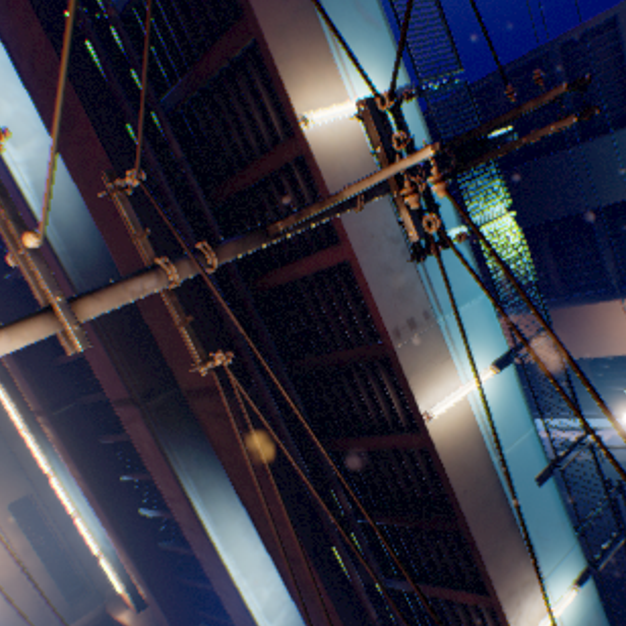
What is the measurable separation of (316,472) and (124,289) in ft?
29.5

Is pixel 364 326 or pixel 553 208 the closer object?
pixel 364 326

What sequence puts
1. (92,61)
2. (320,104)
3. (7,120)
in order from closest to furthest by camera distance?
1. (320,104)
2. (92,61)
3. (7,120)

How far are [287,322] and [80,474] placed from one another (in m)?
18.0

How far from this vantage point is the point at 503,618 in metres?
11.3

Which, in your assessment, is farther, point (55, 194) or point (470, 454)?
point (55, 194)

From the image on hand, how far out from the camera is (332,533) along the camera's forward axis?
1308cm

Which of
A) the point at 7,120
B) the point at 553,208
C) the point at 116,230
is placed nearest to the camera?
the point at 116,230

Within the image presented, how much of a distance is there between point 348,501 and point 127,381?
6.89 metres

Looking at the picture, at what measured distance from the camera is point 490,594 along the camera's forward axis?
1130 centimetres

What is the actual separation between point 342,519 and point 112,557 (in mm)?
22469

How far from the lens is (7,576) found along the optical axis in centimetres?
4384

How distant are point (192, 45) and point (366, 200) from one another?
6519mm

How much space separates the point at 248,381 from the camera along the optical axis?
13064 millimetres

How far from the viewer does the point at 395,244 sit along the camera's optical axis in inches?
435

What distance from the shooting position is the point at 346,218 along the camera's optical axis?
10.6 meters

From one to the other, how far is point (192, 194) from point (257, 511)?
6.80 meters

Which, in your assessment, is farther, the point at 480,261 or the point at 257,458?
the point at 480,261

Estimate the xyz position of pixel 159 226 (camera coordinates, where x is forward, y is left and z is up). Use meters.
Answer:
(12.64, 2.74, 1.46)

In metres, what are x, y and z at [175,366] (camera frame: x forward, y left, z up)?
(14.25, 2.87, -1.25)

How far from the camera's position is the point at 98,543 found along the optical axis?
3187cm

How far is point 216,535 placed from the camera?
17755mm

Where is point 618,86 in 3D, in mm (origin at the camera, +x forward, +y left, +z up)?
(21610, -10081, 7281)
